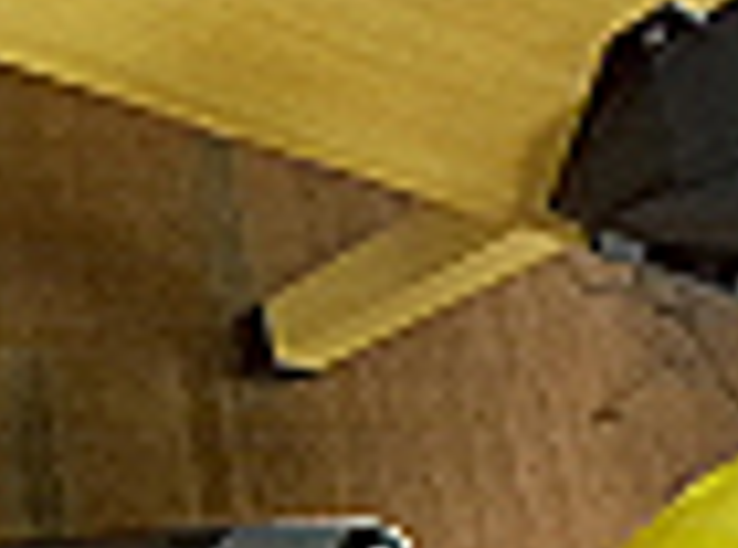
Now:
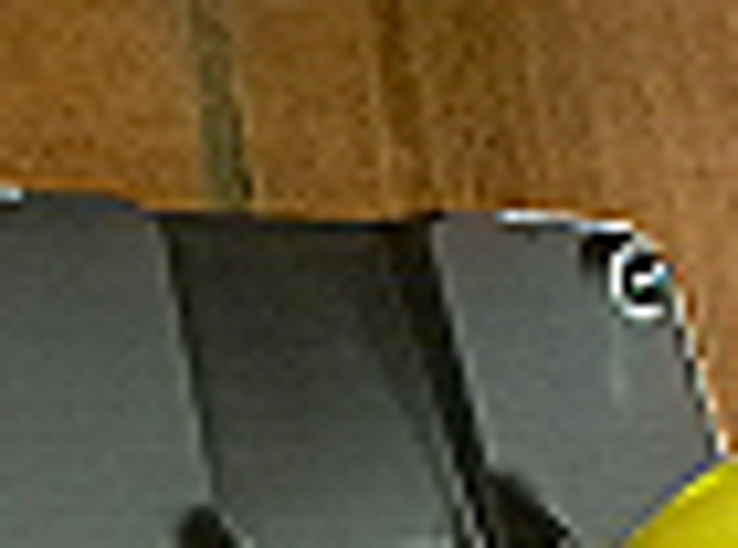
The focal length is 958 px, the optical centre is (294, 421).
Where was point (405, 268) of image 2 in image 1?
out of view
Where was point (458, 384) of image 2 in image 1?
out of view
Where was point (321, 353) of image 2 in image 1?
out of view
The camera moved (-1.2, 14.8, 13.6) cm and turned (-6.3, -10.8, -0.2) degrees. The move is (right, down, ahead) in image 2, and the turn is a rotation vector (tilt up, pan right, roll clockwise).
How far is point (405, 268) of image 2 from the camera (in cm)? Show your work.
In image 1: out of view, so can't triangulate
Depth by eye ≈ 65.5 cm
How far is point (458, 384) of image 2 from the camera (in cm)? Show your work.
In image 1: out of view, so can't triangulate
Depth by eye ≈ 62.4 cm
